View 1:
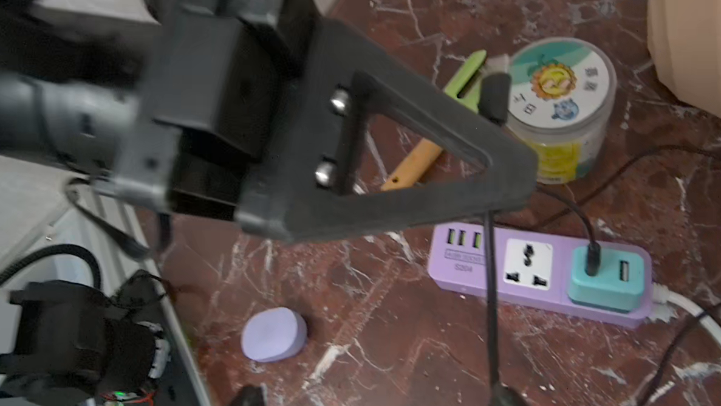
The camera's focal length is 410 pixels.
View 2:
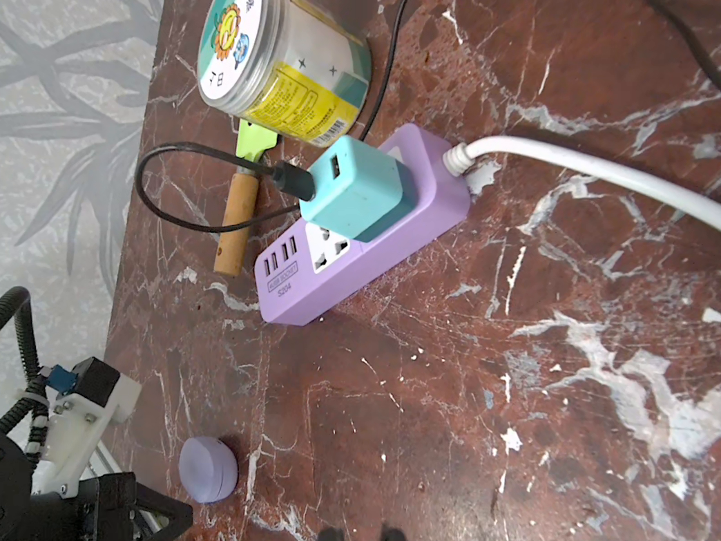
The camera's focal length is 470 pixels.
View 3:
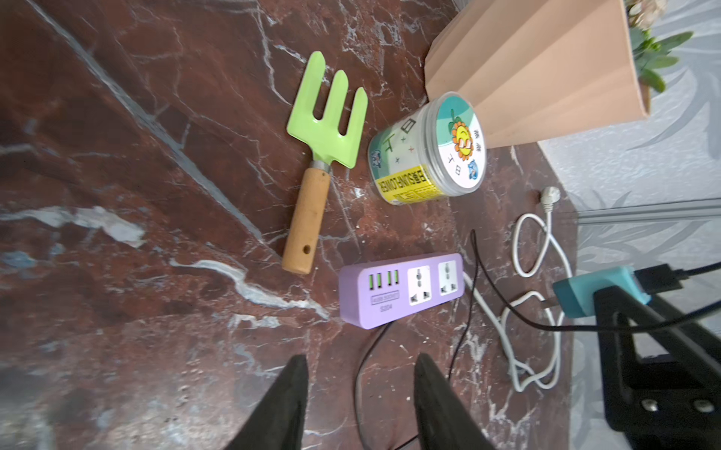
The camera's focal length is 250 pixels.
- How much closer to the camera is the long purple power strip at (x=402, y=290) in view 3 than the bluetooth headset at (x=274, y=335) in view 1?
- 13.3 cm.
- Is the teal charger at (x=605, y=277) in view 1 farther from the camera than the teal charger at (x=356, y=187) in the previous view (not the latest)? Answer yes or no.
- Yes.
